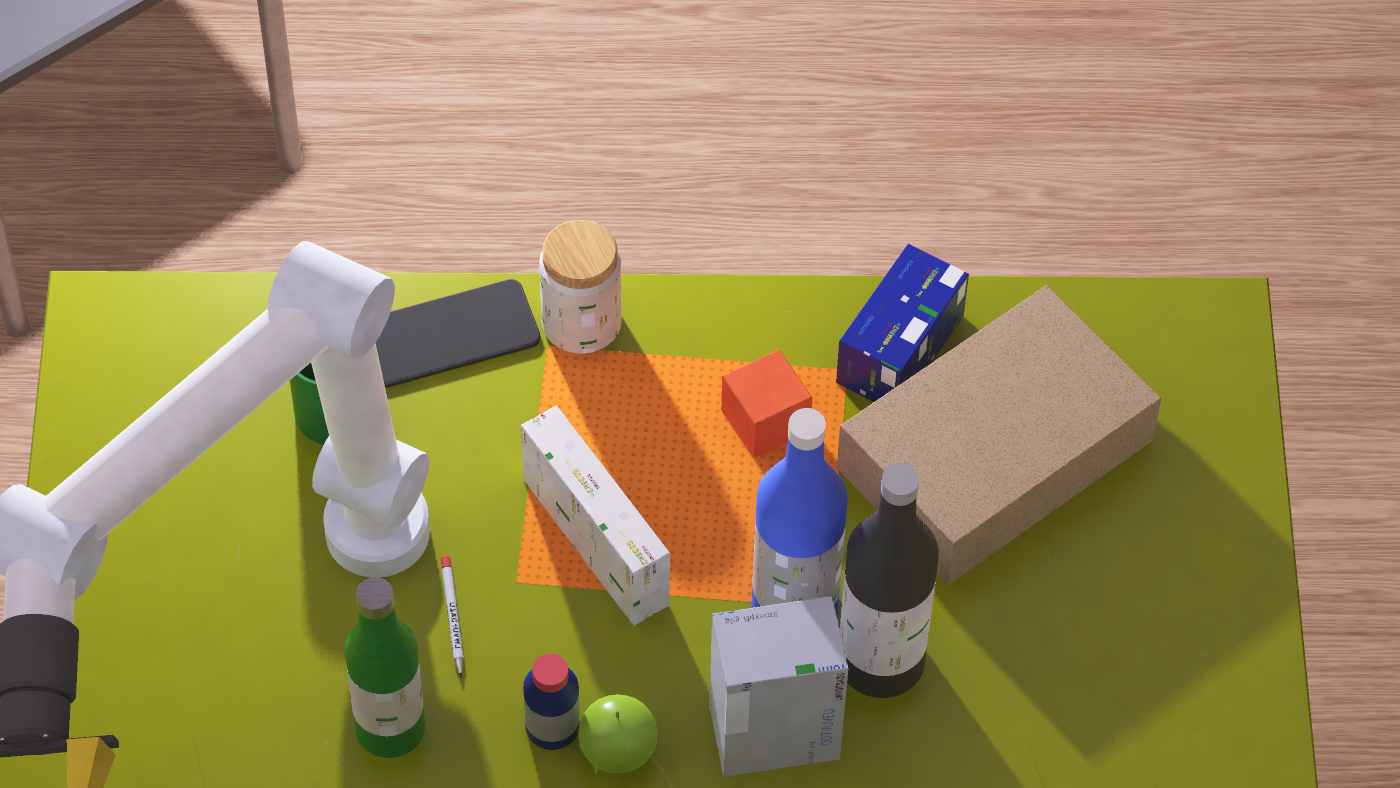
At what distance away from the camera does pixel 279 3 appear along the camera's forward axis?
4300mm

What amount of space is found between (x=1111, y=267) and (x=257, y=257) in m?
0.99

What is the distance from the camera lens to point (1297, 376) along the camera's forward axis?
14.520 feet

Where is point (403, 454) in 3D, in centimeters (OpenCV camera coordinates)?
(-25.3, 5.2, 330.5)

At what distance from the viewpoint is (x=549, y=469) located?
3.36m

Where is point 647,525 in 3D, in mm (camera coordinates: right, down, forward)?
(-45, 113, 3321)

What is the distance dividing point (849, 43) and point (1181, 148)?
0.42 meters

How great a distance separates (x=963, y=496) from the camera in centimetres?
336.3

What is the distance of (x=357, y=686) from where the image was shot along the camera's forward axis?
3209 millimetres

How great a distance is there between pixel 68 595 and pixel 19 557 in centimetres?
4.8

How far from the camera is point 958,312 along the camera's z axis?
3.53 meters

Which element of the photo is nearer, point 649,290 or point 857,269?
point 649,290

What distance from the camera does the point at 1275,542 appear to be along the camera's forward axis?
3427mm

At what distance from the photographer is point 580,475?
334.7 cm

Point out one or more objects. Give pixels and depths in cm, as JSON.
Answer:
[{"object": "bottle", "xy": [384, 675], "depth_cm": 318.2}, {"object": "jar", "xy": [580, 287], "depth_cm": 343.3}]

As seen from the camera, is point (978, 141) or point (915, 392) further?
point (978, 141)

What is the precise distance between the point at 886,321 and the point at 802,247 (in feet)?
3.47
